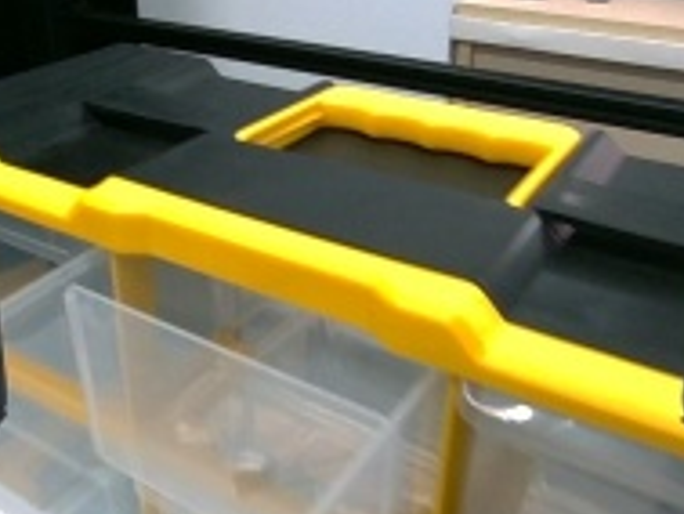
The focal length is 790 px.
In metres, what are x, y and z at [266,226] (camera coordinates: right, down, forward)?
(-0.022, -0.009, 0.227)

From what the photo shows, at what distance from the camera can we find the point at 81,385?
0.842 ft

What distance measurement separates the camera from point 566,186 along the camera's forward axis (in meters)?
0.257

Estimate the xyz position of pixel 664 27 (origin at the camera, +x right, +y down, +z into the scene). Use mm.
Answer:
(508, -366, 1277)

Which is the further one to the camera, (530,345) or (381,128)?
(381,128)

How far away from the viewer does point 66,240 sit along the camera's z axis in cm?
26.1

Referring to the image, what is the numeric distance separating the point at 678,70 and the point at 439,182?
3.725 feet

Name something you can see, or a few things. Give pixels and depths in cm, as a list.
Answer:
- open drawer (233, 454): 23.3 cm

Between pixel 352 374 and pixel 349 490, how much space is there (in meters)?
0.056

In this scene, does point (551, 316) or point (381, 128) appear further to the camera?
point (381, 128)

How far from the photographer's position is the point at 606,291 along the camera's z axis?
21.8cm

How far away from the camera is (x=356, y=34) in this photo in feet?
4.697

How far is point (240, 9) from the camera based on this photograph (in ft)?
4.977

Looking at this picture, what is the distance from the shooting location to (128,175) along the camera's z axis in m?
0.256

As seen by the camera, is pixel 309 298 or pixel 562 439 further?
pixel 309 298

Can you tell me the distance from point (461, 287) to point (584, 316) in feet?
0.109

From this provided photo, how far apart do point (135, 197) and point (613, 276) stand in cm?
14.2

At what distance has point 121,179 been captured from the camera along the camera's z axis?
9.90 inches
